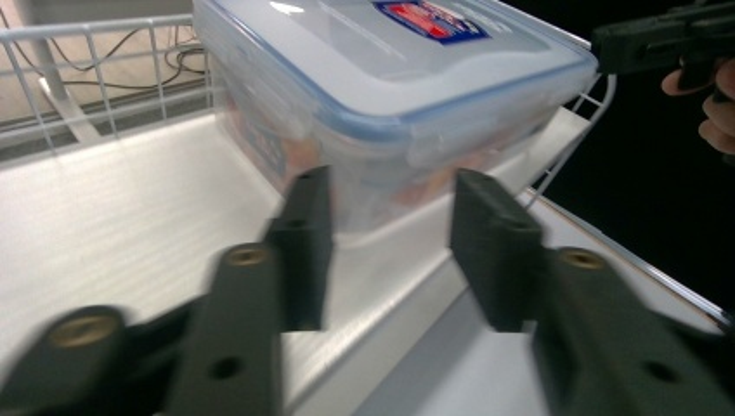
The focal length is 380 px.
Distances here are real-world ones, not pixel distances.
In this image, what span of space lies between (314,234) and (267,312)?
26 mm

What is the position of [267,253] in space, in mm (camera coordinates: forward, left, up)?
(75, 20, -9)

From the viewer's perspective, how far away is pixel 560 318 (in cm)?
6.7

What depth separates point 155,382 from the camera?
6.0 cm

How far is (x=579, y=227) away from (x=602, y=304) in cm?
56.7

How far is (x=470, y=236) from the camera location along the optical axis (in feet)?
0.335

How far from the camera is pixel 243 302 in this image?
6.1 centimetres

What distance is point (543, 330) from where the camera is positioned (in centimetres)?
7.6

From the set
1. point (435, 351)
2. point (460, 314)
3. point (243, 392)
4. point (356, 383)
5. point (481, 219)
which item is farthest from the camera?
point (460, 314)

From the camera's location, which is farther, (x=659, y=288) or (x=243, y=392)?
(x=659, y=288)

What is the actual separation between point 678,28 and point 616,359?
0.234 meters

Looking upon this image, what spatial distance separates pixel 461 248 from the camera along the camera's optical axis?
0.365ft

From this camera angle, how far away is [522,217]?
87mm

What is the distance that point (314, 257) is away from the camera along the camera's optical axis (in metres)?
0.081

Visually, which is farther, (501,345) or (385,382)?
(501,345)

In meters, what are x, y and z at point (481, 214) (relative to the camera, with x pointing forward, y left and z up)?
(0.095, -0.029, -0.001)

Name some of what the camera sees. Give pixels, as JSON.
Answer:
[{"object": "container", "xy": [382, 111]}]

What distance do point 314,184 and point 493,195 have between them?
4.7cm
